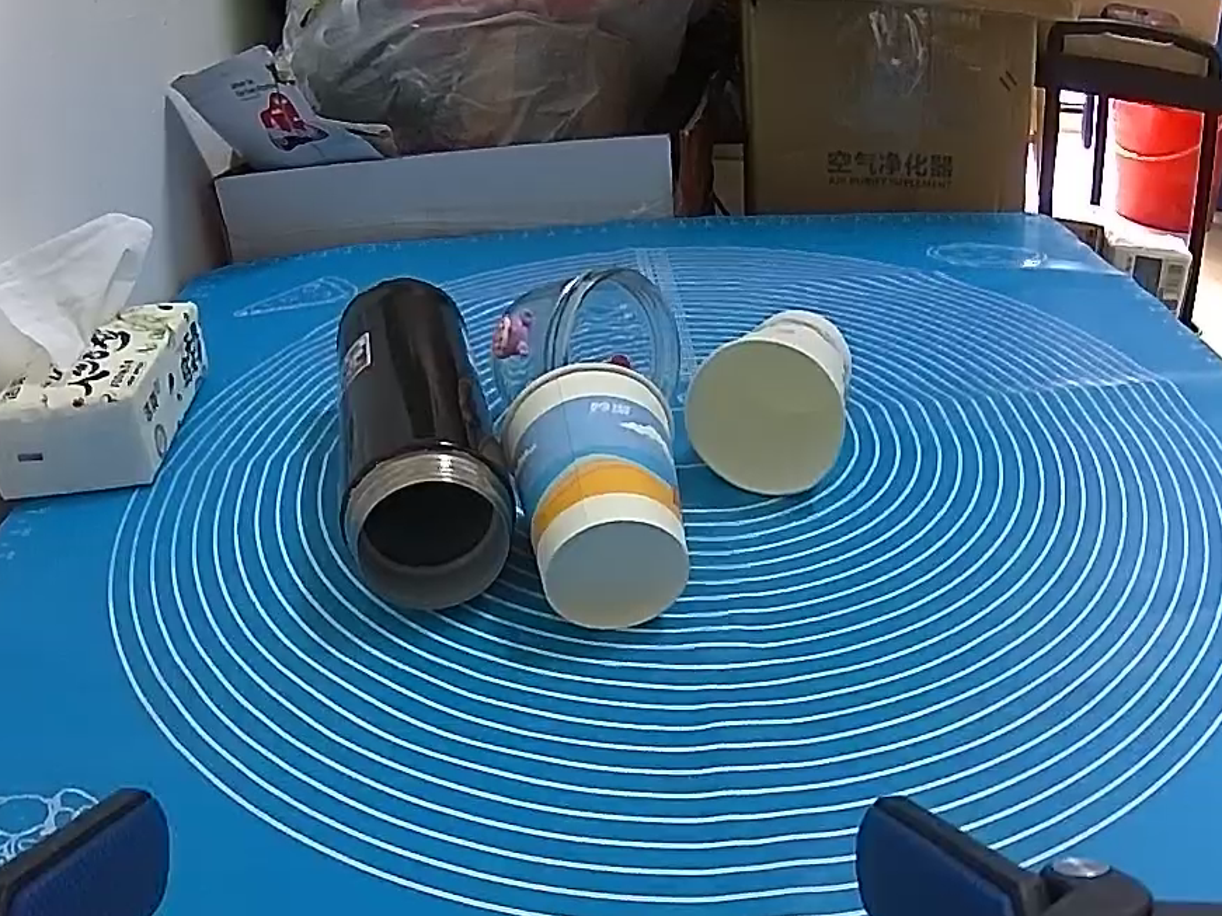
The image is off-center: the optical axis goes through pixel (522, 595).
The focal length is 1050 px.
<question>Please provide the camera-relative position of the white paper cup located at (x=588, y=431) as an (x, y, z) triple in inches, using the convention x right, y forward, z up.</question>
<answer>(1.0, 15.1, 1.8)</answer>
